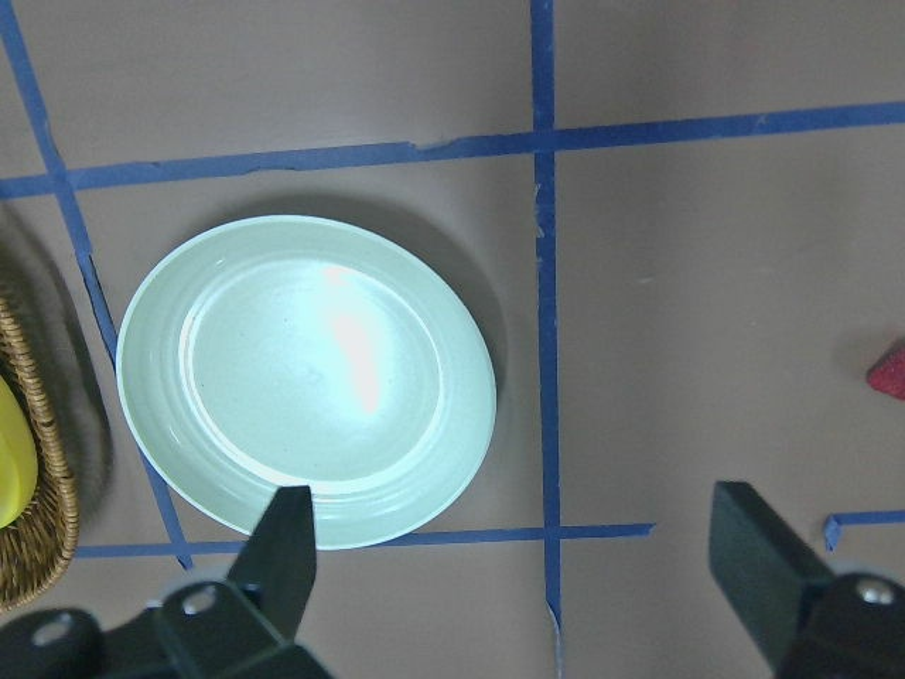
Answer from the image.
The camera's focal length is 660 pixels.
lateral gap from the fingertips to the plate at pixel (297, 352): left by 10.4 cm
the plate at pixel (297, 352) along-axis distance ahead of gripper: 19.3 cm
